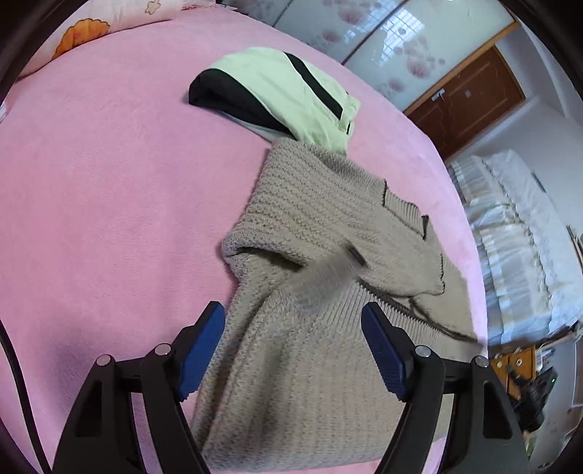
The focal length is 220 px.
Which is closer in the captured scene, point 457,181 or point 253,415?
point 253,415

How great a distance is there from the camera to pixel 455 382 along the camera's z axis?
5.3 cm

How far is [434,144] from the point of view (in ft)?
7.457

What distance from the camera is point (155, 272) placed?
5.59 inches

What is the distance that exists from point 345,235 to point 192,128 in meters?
0.223

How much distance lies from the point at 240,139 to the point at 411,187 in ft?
1.436

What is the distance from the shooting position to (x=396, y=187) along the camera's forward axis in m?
0.433

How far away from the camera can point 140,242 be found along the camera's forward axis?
0.471ft

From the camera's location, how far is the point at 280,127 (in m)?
0.285

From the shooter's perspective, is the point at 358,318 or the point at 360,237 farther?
the point at 360,237

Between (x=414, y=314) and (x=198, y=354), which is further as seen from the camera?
(x=414, y=314)

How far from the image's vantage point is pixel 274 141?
0.277 meters

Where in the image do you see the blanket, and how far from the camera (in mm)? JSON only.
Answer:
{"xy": [109, 190], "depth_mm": 141}

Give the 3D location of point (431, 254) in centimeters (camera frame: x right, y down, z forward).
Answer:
(27.6, 1.5, 37.7)

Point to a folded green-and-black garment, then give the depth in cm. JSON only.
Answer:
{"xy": [276, 91], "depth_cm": 28.2}

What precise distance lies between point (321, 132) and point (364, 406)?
1.138 feet

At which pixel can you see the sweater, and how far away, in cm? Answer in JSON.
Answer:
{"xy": [313, 226], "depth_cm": 23.1}

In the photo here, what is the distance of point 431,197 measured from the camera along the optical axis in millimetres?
568

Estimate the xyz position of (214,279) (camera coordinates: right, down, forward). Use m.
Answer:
(-0.059, 0.025, 0.166)

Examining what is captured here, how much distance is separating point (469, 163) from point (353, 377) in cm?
207.4
